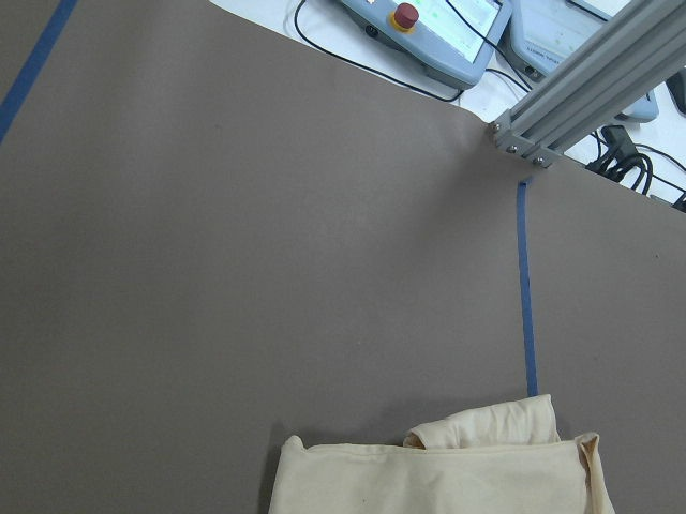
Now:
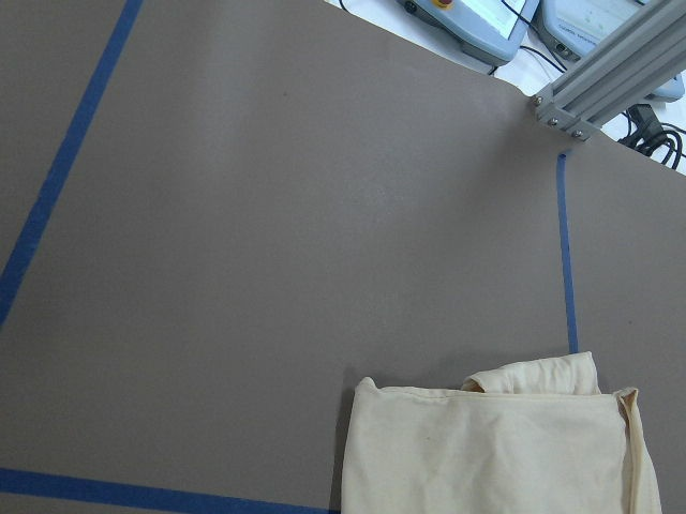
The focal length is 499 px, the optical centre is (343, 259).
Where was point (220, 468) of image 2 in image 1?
out of view
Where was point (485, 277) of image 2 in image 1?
[434, 317]
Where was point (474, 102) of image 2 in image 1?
[428, 130]
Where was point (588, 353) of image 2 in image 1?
[547, 396]
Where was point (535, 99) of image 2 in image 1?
[493, 125]
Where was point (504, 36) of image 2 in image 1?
[469, 60]
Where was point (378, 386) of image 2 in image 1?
[307, 444]
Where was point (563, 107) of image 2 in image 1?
[521, 134]
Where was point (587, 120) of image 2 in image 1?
[548, 147]
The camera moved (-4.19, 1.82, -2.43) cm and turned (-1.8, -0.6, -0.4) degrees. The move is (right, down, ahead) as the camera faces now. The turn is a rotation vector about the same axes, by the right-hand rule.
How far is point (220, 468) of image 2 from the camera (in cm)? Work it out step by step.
In image 1: out of view, so can't triangulate
Estimated depth ≈ 27.1 cm
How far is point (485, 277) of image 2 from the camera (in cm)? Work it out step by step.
In image 1: (434, 317)
Lens distortion: small
With the camera's turn undone = (434, 317) rotated by (1.8, 0.6, 0.4) degrees = (439, 302)
Parallax in x = 439 - 485 = -46 px
Pixels from centre = 439 - 343 = 96 px
Depth = (focal length · move right - pixels from centre · move ahead) / parallax = (499 · (-4.19) - 96 · (-2.43)) / (-46) = (-2090.81 - (-233.28)) / (-46) = -1857.53 / (-46) = 40.4 cm
